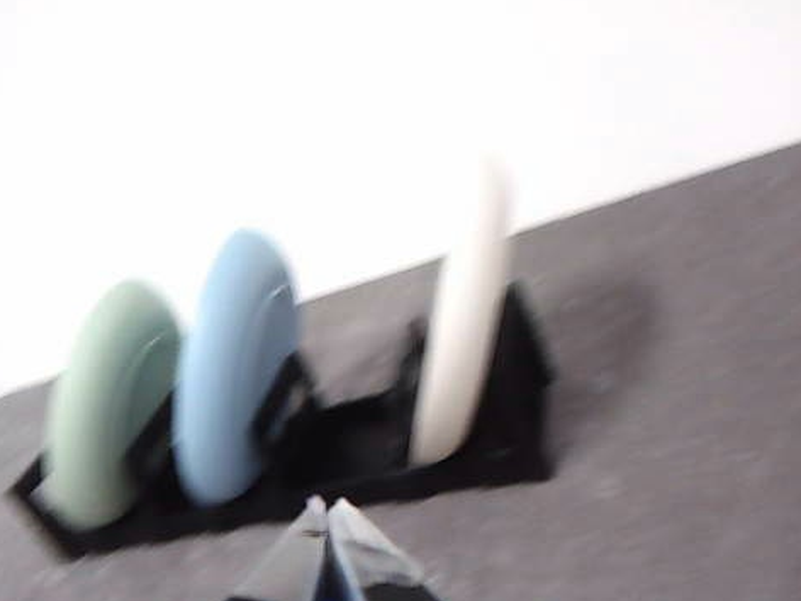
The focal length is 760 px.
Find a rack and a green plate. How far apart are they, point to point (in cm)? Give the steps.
Rack: pixel (333, 457), depth ≈ 56.6 cm
Green plate: pixel (109, 399), depth ≈ 52.1 cm
Offset in the image plane ≈ 15.9 cm
Depth offset = 56.6 − 52.1 = 4.5 cm
Total distance = √(offset in the image plane² + depth offset²) = √(15.9² + 4.5²) = 16.5 cm
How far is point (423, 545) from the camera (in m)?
0.456
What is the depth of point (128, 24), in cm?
75.2
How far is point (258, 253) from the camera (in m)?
0.470
